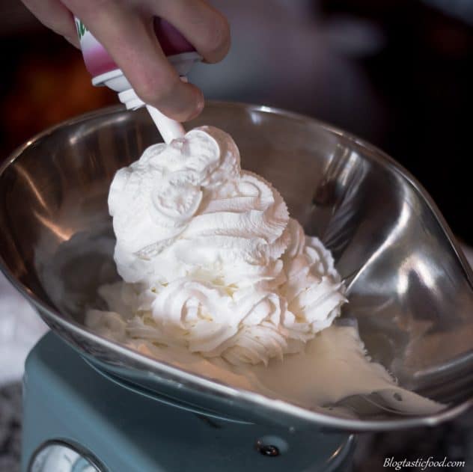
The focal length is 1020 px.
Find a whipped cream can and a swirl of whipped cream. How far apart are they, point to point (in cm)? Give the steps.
Whipped cream can: at (115, 74), depth ≈ 50.7 cm
Swirl of whipped cream: at (216, 256), depth ≈ 55.2 cm
Gap across the image ≈ 10.4 cm
Depth gap = 55.2 - 50.7 = 4.5 cm
Distance = √(gap across the image² + depth gap²) = √(10.4² + 4.5²) = 11.3 cm
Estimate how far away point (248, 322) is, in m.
0.553
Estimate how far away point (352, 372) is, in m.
0.554
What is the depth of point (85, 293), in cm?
59.2
